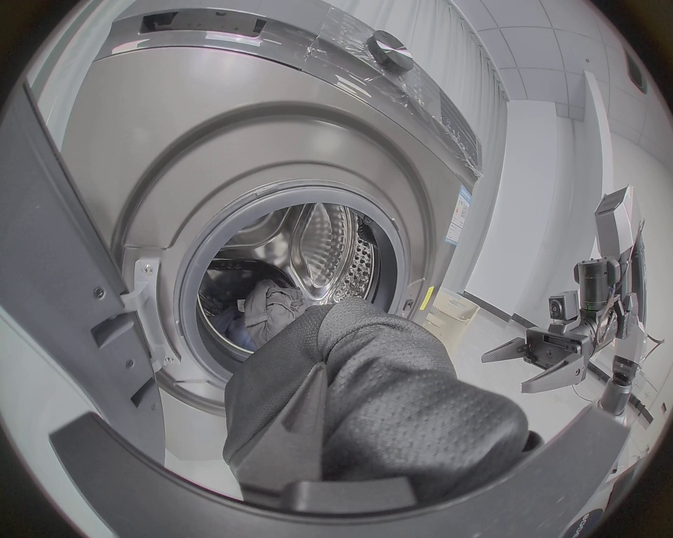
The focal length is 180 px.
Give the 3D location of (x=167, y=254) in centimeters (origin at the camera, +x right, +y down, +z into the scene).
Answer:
(-14.7, -1.2, 12.4)

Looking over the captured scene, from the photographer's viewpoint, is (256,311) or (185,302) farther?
(256,311)

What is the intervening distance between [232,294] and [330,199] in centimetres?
41.3

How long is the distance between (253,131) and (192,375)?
0.927 feet

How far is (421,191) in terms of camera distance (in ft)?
0.77

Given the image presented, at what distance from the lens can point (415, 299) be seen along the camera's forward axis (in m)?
0.34

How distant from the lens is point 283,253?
0.47 m

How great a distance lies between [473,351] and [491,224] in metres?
1.71

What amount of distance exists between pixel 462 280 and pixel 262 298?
2422mm

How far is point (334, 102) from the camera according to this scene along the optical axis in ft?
0.43

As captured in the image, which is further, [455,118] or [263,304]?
[263,304]

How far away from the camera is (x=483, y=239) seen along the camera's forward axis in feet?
6.11

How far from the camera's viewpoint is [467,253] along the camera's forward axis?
5.821ft

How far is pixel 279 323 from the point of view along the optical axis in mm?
357

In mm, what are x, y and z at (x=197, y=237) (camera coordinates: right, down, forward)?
(-117, -26, 132)

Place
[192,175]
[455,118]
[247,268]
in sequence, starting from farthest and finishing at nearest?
1. [247,268]
2. [455,118]
3. [192,175]

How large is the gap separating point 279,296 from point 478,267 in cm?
253.1

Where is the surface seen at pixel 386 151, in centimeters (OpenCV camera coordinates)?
(6.0, -13.5, 18.5)

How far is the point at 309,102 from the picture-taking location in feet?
0.41

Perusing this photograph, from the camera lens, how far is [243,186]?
0.453 ft

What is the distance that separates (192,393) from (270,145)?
32.2cm

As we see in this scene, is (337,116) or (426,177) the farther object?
(426,177)

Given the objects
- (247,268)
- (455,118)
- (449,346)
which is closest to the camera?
(455,118)
